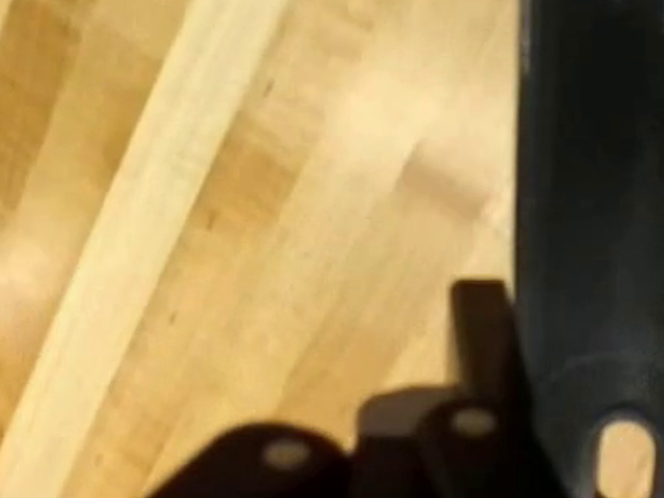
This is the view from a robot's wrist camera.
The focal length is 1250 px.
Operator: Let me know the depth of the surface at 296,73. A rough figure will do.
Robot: 365mm
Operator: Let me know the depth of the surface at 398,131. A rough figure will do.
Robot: 359mm
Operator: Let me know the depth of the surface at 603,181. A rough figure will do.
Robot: 162mm
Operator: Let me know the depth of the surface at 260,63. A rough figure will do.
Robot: 368mm
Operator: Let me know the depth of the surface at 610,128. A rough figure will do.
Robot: 160mm
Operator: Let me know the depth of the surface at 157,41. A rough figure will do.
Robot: 378mm
